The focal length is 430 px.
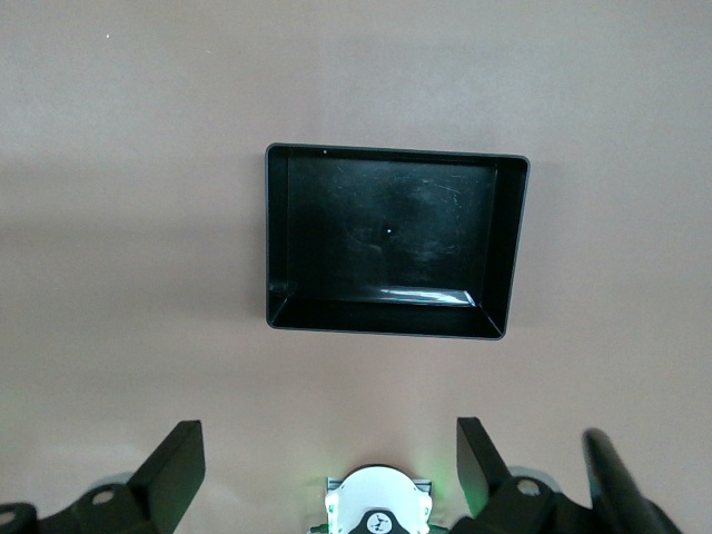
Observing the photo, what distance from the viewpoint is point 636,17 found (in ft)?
1.826

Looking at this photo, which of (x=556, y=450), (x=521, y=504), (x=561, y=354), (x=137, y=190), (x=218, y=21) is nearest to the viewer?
(x=521, y=504)

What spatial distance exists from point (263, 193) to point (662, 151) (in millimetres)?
571

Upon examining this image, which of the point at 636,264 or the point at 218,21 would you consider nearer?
the point at 218,21

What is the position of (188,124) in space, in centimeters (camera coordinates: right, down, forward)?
(-24.2, -20.6, 60.9)

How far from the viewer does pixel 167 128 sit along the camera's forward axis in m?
0.611

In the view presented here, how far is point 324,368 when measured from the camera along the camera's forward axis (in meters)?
0.706

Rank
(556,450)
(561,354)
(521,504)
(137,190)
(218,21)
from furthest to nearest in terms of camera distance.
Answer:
(556,450), (561,354), (137,190), (218,21), (521,504)

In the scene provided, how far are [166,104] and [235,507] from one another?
698 mm

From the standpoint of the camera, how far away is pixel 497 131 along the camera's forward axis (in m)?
0.601

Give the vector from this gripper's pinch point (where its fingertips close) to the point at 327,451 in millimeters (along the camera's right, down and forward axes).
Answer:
(-44, 258, 583)

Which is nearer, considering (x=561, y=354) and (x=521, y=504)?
(x=521, y=504)

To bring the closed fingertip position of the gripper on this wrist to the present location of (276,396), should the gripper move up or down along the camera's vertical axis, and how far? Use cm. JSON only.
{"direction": "down", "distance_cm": 15.5}

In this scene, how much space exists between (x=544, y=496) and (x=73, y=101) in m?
0.734

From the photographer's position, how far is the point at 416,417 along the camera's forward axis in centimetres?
72.5

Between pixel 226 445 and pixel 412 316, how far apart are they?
0.409 meters

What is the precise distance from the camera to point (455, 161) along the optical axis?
61.2cm

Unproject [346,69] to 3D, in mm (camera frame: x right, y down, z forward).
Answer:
(-17, -272, 584)

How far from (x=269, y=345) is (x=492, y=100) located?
49.6cm

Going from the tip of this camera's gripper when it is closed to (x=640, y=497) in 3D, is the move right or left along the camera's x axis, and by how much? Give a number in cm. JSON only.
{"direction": "right", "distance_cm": 7.7}

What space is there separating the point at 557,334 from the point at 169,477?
2.190 ft

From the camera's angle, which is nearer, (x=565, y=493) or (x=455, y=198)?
(x=455, y=198)

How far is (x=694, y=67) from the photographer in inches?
22.44

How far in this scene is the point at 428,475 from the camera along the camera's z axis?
754 millimetres

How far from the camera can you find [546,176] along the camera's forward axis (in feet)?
2.019

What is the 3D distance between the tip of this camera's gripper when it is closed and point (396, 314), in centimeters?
47.6

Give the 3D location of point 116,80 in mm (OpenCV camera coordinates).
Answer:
(-339, -263, 595)
